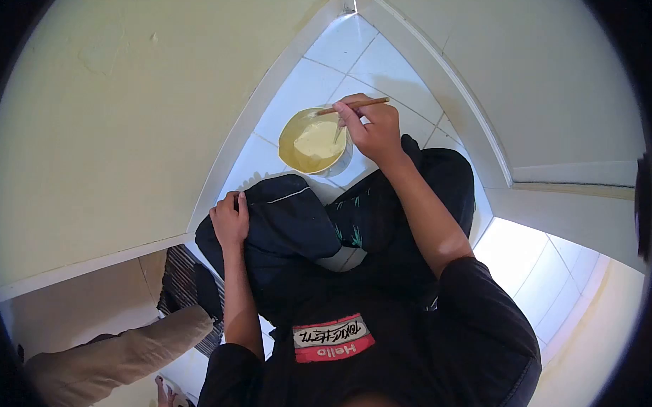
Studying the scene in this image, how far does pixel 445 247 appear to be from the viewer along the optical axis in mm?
337

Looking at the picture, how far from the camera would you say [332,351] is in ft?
0.866

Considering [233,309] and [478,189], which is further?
[478,189]

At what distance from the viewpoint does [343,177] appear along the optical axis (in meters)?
0.601

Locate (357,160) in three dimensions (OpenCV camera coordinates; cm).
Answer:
(8.7, -11.8, 59.3)

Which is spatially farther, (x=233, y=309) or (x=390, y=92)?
(x=390, y=92)

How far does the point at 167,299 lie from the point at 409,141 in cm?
119.4

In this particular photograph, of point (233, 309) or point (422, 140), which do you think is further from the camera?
point (422, 140)

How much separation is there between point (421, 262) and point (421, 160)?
8.57 inches

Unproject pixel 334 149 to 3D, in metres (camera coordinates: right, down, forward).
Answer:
(0.021, -0.138, 0.547)

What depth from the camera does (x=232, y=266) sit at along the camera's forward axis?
1.439ft

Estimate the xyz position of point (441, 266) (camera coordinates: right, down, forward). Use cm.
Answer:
(21.6, 11.6, 35.3)

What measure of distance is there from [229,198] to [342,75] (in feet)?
1.545

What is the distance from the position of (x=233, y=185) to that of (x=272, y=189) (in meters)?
0.186

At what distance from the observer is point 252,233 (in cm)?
48.5

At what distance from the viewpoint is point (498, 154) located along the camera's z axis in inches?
14.66

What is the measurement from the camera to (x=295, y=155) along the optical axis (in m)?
0.564

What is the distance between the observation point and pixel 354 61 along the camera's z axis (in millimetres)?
560

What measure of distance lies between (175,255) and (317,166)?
718 millimetres

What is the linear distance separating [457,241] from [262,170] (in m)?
0.557

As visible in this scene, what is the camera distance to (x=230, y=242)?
449 mm
